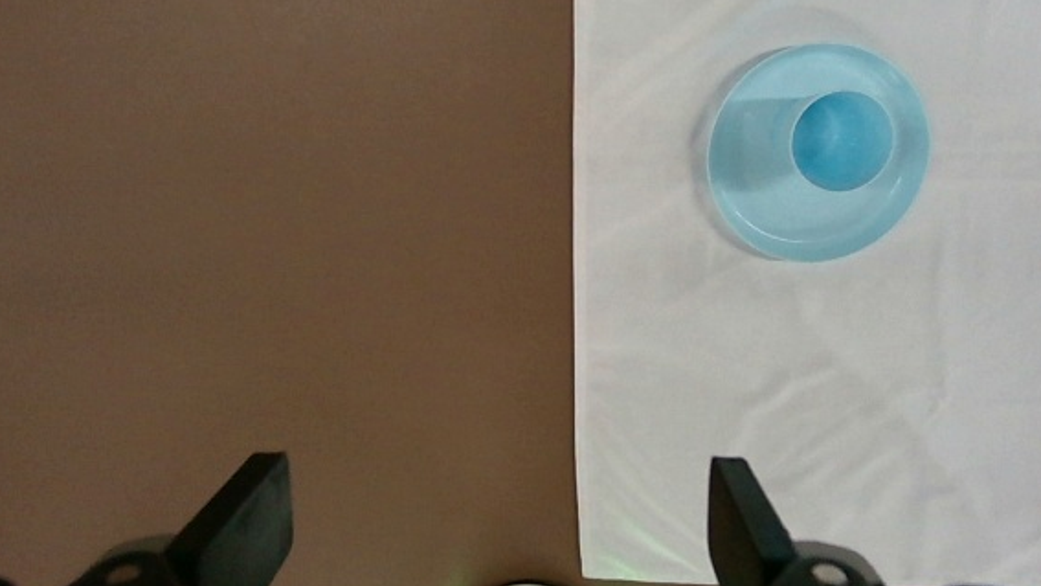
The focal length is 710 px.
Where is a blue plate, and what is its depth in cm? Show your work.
Position in the image: (788, 219)
Endpoints: (709, 152), (928, 152)
Apparent span = 928 − 709 = 219 px
Actual span ≈ 18.5 cm
Depth = focal length × actual span / apparent span = 710 × 18.5 / 219 = 60.0 cm
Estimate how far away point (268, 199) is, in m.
0.63
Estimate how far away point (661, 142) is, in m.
0.61
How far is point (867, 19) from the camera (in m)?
0.58
